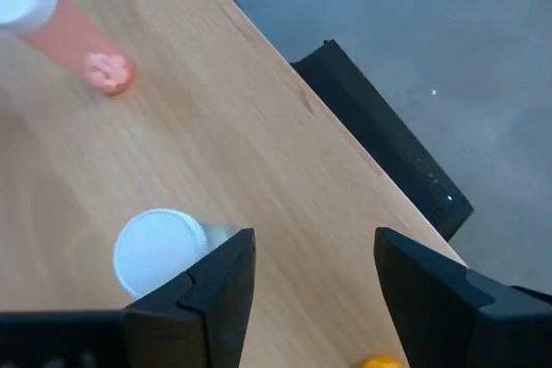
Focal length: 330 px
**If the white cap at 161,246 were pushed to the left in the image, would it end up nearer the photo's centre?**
No.

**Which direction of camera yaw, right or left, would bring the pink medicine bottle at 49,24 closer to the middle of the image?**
Left.

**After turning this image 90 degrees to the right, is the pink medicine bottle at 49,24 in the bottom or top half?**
Top.

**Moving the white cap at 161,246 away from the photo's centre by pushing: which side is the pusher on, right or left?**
Right.

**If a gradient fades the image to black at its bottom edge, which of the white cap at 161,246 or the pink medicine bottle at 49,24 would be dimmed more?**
The white cap.

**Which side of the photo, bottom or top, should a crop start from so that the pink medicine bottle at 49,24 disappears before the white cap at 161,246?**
Top.

